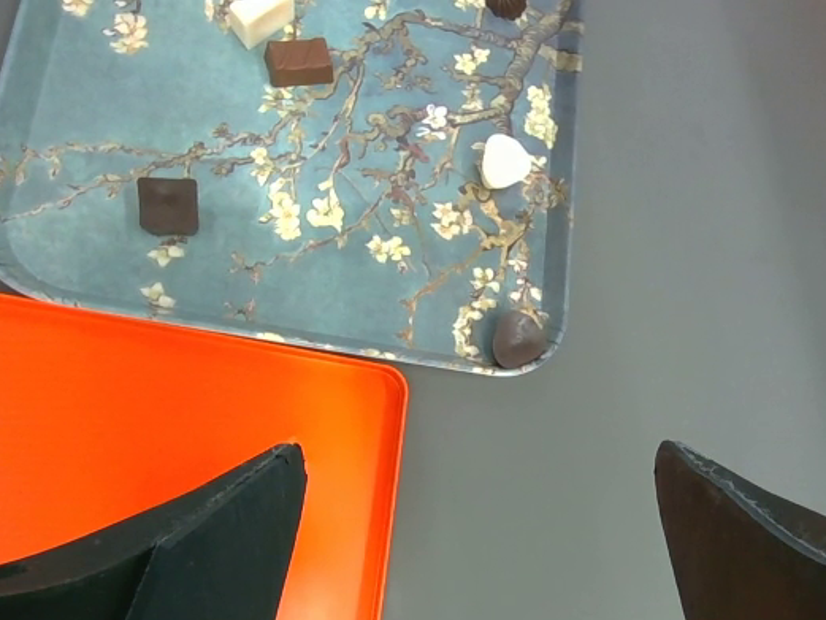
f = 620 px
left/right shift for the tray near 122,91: 18.9 centimetres left
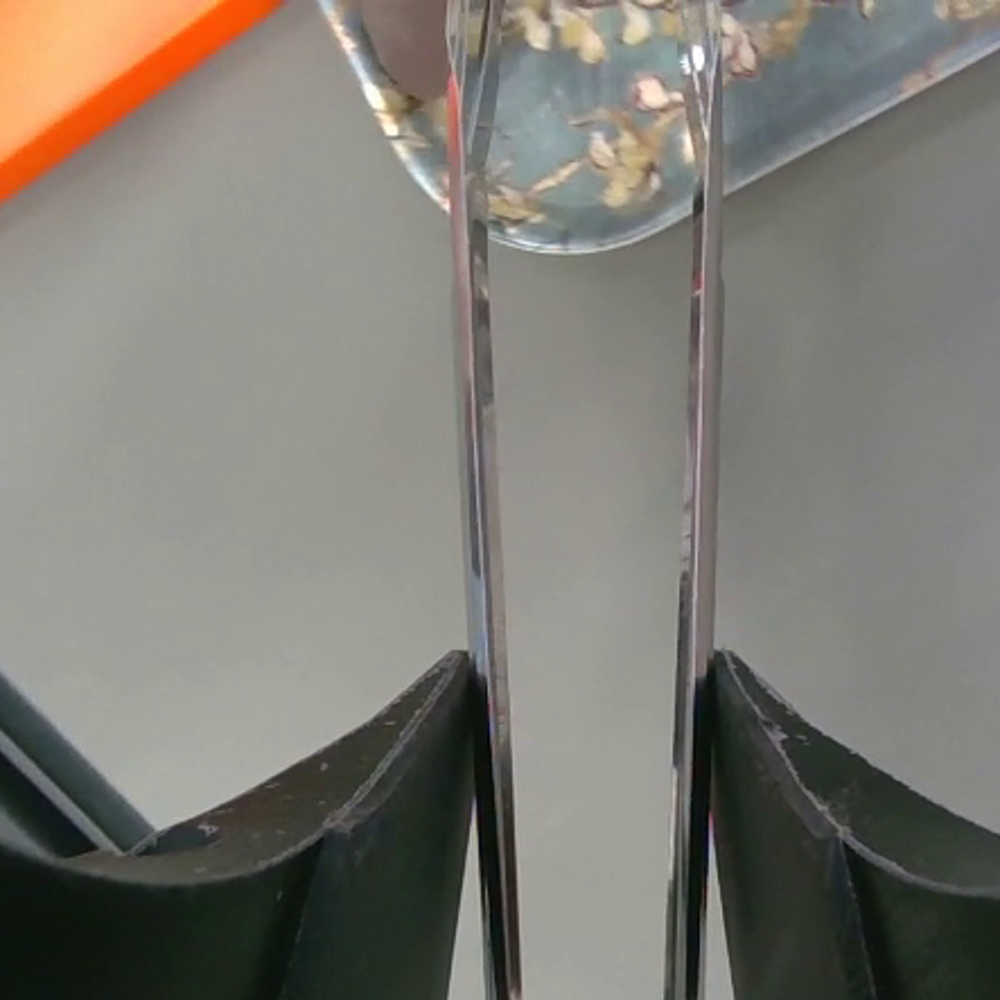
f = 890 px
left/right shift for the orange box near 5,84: 15.3 centimetres left
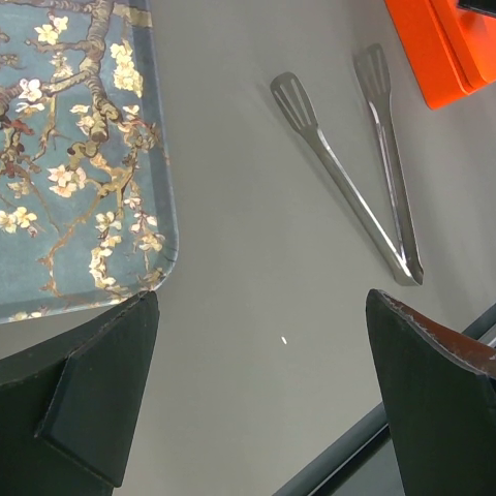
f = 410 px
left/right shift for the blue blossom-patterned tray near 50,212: 15.1 centimetres left
